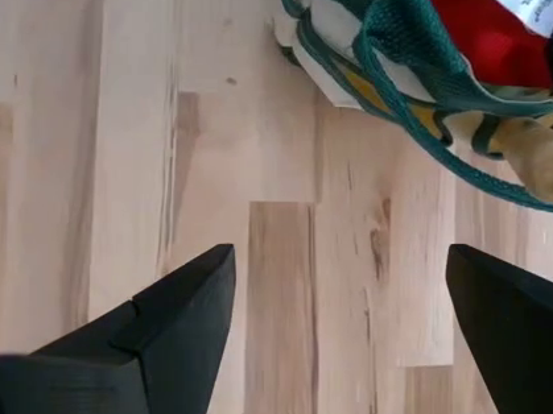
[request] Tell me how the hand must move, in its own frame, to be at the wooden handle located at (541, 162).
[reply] right: 0.048 m, up: 0.024 m, forward: 0.007 m
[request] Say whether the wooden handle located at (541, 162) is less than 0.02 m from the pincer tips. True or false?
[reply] false
